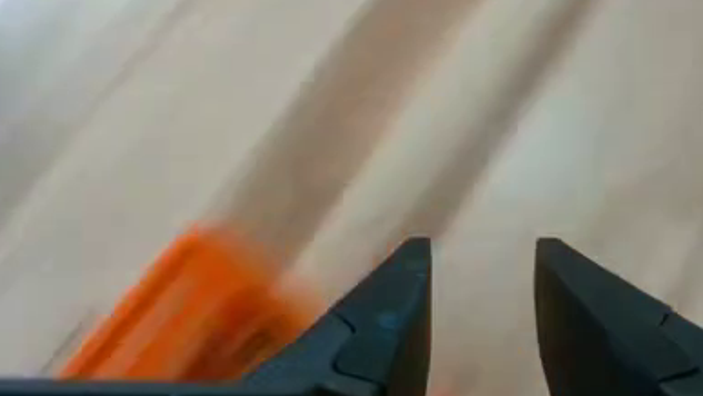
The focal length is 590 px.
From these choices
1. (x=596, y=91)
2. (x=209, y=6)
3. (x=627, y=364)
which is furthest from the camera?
(x=209, y=6)

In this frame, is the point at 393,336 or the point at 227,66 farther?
the point at 227,66

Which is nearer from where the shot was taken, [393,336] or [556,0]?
[393,336]

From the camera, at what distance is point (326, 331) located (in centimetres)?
7.0

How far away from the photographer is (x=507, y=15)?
10.05 inches

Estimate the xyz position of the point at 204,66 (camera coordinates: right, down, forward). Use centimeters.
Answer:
(-6.3, -5.8, 26.5)

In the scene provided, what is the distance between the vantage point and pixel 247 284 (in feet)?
0.670

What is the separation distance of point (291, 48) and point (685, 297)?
0.197 m

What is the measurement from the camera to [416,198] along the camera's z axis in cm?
24.4

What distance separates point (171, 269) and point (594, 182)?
16.6cm

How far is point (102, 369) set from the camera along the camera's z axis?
19.7 cm

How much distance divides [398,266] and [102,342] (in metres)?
0.132

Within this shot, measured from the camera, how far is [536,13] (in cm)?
25.4

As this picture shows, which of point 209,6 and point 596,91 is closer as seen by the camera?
point 596,91

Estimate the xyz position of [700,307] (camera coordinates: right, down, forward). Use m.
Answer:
(0.141, 0.045, 0.223)

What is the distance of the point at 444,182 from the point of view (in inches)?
9.60

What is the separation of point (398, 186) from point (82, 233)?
129 mm

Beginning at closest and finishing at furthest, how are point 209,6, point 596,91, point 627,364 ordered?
point 627,364, point 596,91, point 209,6

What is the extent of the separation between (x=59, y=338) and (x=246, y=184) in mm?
92

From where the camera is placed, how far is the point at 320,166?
251 millimetres

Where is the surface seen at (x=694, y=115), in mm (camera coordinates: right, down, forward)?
(150, -36, 238)

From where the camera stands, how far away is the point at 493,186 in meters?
0.241
